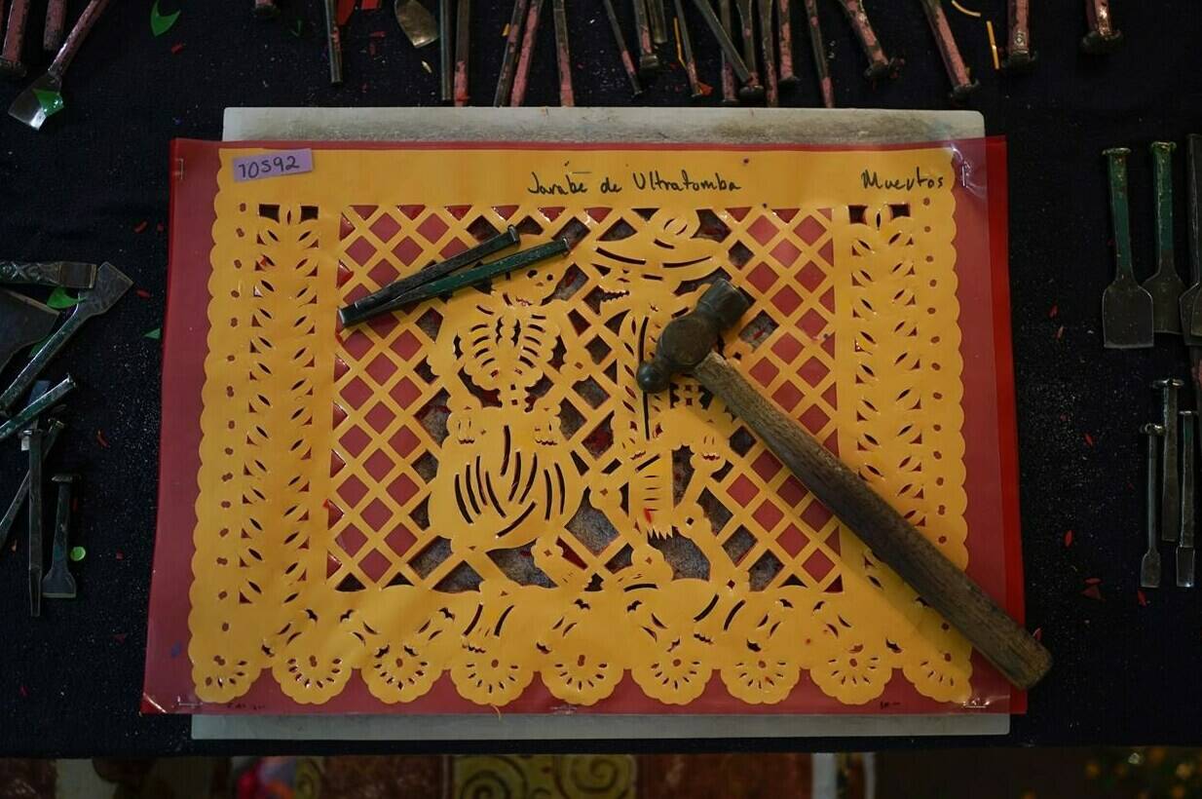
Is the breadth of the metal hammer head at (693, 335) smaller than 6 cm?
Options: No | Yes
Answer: Yes
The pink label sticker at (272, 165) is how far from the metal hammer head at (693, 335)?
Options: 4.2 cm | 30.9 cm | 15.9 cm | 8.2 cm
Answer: 30.9 cm
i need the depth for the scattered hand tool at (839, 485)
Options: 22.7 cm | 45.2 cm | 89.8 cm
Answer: 89.8 cm
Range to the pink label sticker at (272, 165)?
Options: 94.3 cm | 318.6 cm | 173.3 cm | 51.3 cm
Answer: 94.3 cm
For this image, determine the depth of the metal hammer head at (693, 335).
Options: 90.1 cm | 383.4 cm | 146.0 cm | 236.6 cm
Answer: 90.1 cm
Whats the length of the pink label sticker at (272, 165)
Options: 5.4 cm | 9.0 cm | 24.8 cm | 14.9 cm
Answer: 5.4 cm
